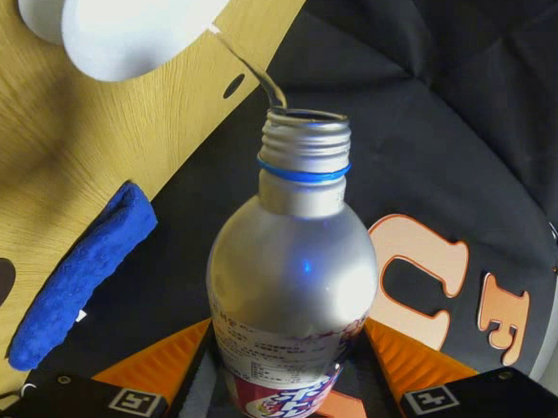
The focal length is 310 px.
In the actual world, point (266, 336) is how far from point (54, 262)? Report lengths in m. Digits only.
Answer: 0.277
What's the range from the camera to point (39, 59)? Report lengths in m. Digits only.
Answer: 0.087
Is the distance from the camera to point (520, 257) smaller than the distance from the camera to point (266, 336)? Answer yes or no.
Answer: No
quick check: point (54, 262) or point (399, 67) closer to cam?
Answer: point (54, 262)
